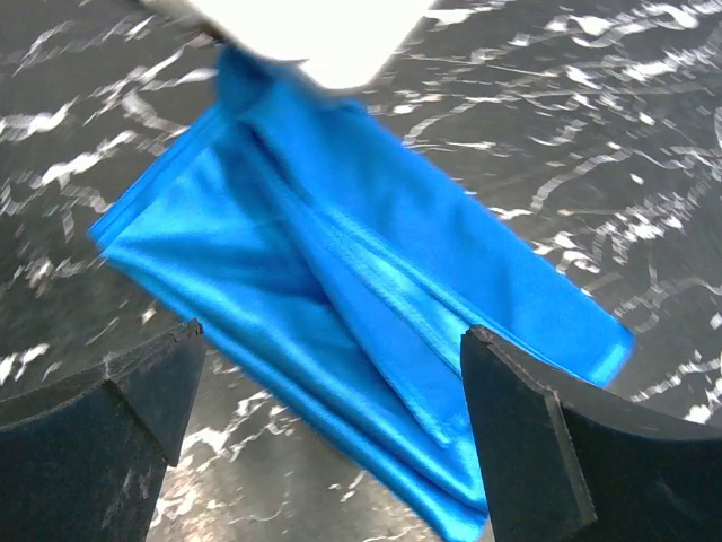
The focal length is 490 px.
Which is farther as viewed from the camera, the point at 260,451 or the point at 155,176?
the point at 155,176

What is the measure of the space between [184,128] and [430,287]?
0.172 meters

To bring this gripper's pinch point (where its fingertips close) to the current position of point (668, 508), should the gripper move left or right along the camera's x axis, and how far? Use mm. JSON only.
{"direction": "right", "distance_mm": 46}

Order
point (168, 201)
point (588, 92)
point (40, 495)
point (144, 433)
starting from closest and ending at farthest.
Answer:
1. point (40, 495)
2. point (144, 433)
3. point (168, 201)
4. point (588, 92)

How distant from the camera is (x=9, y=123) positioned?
0.274 m

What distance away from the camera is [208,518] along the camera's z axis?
237 mm

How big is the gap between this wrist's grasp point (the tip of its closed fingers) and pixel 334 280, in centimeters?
11.8

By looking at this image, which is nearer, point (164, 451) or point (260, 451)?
point (164, 451)

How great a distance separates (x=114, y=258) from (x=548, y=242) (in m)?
0.252

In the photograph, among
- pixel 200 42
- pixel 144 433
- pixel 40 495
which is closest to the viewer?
pixel 40 495

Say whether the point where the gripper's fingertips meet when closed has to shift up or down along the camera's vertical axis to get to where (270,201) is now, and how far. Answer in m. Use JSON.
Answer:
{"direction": "up", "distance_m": 0.058}

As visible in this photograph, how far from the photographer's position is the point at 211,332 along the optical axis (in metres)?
0.255

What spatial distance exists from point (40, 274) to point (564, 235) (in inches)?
11.93

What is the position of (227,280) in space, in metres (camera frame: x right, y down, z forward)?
(-0.071, 0.005, 0.259)

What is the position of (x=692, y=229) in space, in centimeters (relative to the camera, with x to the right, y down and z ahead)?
(21.7, -2.7, 32.2)

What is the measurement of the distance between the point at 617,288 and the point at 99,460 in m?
0.299

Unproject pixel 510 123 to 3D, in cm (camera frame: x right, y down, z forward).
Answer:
(9.8, -9.7, 32.3)

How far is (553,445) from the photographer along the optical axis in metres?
0.081

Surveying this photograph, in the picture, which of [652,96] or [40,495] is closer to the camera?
[40,495]

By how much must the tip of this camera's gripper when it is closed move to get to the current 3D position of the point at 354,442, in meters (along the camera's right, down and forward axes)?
(0.007, 0.068, 0.100)

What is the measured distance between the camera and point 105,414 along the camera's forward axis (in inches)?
3.46

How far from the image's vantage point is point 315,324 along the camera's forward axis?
259mm

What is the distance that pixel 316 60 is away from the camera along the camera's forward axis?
0.114 meters

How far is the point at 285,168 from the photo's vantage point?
0.270 m

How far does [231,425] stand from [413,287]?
0.400ft

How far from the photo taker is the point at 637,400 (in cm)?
28.4

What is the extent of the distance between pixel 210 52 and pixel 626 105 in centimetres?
28.2
